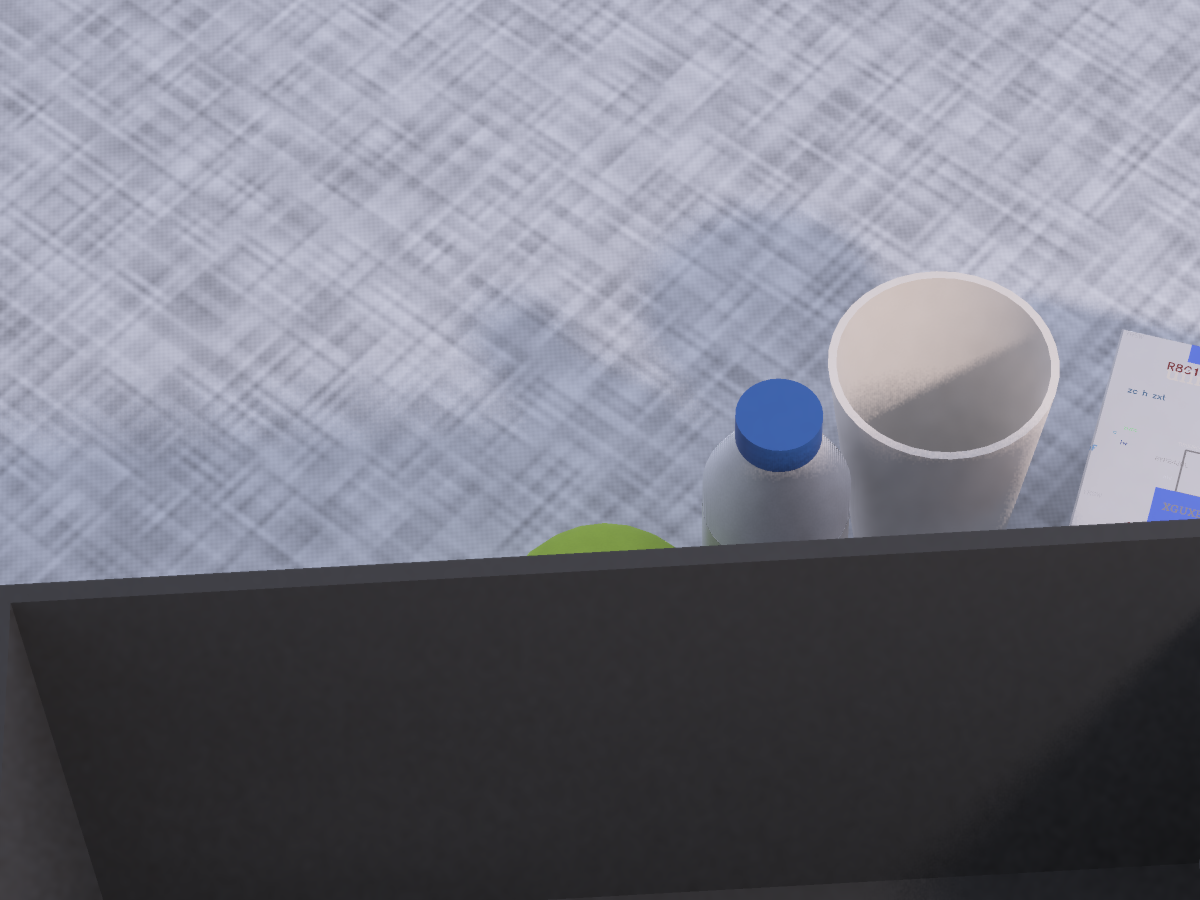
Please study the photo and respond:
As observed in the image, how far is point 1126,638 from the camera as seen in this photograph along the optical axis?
1100 millimetres

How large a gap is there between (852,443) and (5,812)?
0.360m

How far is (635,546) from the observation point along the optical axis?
123.2cm

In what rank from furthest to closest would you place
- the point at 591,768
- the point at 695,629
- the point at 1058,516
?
the point at 1058,516 > the point at 591,768 > the point at 695,629

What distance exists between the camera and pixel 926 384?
1297mm

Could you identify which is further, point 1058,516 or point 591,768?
point 1058,516

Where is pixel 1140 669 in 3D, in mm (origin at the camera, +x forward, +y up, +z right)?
(1117, -71, 174)

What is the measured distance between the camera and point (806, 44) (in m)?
1.454

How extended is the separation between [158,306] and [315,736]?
1.023ft

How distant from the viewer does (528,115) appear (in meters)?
1.436

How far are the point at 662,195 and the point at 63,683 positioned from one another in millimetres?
415

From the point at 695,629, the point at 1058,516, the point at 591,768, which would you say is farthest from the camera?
the point at 1058,516

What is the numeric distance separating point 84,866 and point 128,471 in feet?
0.704

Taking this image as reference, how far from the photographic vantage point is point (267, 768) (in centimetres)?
114.1

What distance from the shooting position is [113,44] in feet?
4.800

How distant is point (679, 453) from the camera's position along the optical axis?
1340mm

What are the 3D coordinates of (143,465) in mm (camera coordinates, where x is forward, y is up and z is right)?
(1342, -6, -177)

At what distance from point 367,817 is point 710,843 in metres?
0.121

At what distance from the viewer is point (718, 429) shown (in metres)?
1.345

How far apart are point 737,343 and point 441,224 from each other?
0.134 m

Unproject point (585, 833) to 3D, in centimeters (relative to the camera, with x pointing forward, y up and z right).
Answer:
(119.0, -13.2, -0.5)

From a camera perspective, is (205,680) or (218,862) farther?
(218,862)
